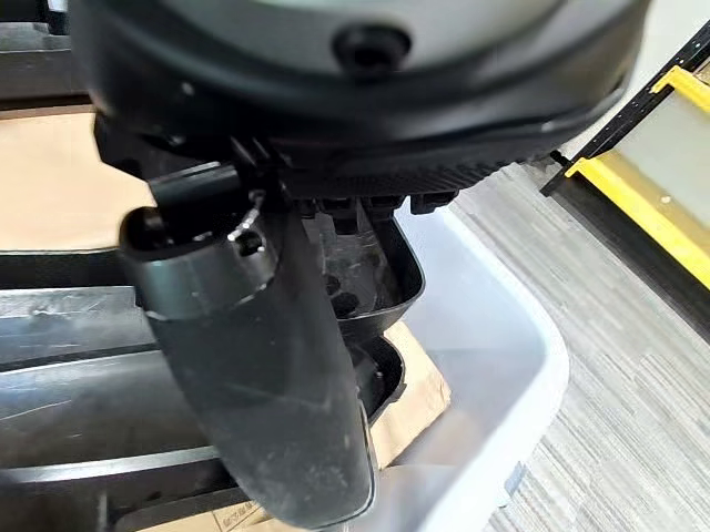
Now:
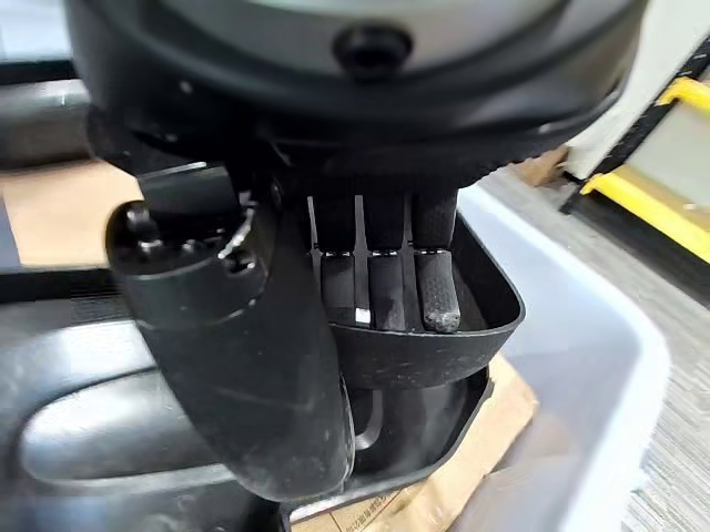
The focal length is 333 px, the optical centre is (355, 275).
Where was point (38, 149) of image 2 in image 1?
out of view
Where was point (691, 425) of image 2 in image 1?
[629, 410]
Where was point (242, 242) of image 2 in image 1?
moved
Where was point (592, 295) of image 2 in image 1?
[512, 301]
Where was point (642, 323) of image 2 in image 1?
[552, 333]
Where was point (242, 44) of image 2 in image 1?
on the gripper
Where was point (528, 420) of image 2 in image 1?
[439, 414]
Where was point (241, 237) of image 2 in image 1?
moved
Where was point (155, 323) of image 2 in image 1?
on the gripper
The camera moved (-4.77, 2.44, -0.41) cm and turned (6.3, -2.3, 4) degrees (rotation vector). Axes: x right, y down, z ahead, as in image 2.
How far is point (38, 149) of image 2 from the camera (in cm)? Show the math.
Same point in image 1: out of view, so can't triangulate
Estimated depth ≈ 25.6 cm
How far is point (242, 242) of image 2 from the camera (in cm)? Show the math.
Same point in image 1: it moved, so can't triangulate
Estimated depth ≈ 5.5 cm
